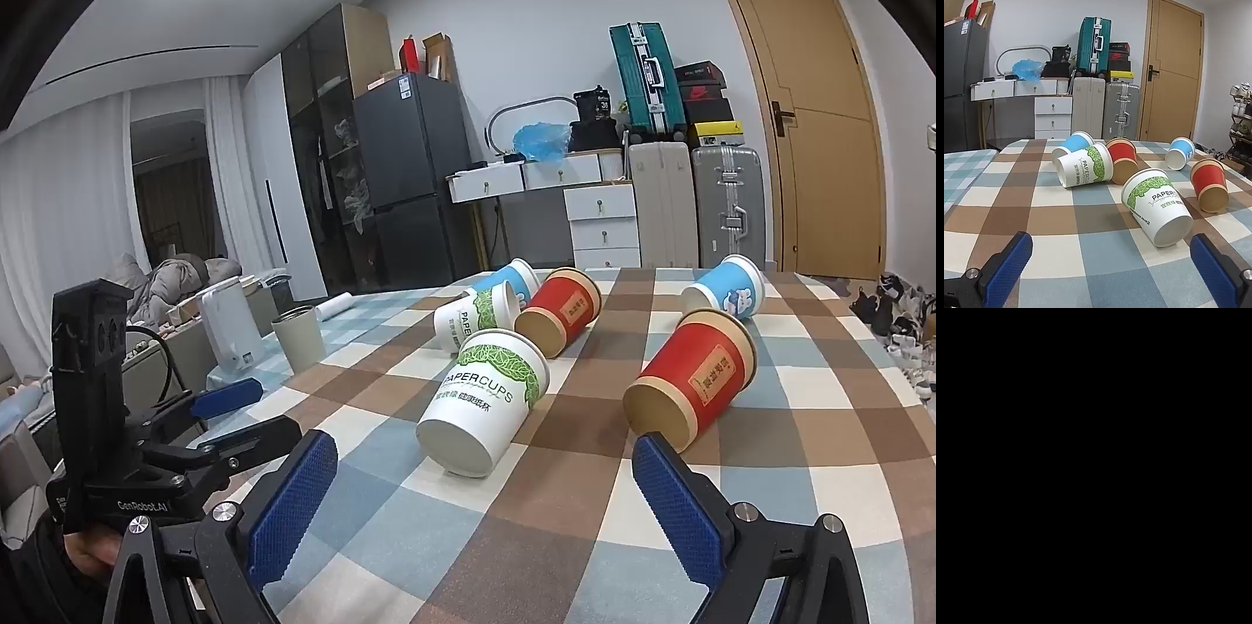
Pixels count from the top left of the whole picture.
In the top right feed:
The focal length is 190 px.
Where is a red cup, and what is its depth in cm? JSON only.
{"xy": [1123, 162], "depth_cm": 34.3}
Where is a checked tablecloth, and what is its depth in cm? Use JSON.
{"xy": [1053, 262], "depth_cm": 18.7}
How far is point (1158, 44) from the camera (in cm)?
212.1
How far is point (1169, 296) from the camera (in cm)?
15.6
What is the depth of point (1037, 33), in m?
1.638
